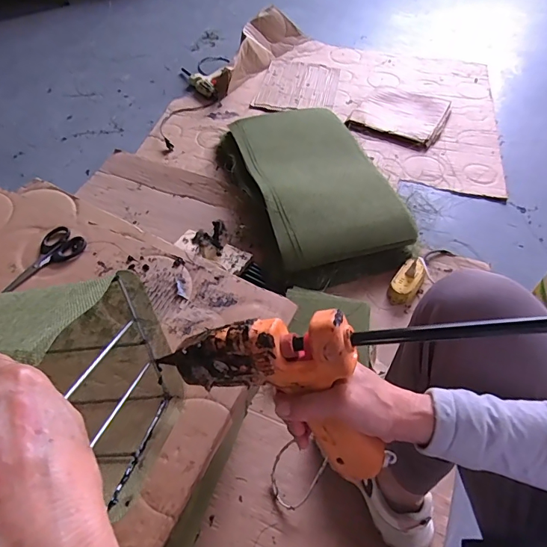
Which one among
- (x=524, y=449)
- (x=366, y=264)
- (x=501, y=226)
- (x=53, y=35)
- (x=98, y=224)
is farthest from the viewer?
(x=53, y=35)

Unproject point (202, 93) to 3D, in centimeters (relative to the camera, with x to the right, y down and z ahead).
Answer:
(-24.9, -62.8, 149.8)

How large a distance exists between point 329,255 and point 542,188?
0.689 meters

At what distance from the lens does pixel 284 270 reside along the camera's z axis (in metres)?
0.969

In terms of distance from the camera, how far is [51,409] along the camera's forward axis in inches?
8.53

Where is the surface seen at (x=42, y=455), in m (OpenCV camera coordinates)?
(-0.105, 0.083, 0.196)

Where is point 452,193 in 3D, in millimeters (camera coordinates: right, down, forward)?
(501, -225, 1199)

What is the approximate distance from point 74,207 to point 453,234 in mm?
886

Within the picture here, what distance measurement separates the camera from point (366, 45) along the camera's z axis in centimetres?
184.9

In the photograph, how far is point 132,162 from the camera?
1.256 m

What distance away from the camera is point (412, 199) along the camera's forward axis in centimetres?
117.8

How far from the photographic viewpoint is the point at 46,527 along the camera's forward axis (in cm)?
17.6

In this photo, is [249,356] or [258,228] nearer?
[249,356]

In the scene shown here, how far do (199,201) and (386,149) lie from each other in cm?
59.0

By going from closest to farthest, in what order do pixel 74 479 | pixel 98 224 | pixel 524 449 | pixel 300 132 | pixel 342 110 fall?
pixel 74 479, pixel 524 449, pixel 98 224, pixel 300 132, pixel 342 110

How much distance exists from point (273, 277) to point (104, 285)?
2.103ft

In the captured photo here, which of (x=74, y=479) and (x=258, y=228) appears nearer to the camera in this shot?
(x=74, y=479)

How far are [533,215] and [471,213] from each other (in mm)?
159

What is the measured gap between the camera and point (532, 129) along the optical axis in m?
1.404

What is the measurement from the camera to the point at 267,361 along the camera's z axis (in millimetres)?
336

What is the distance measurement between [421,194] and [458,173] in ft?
0.524

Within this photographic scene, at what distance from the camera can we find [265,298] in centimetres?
57.5

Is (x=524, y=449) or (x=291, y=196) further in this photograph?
(x=291, y=196)
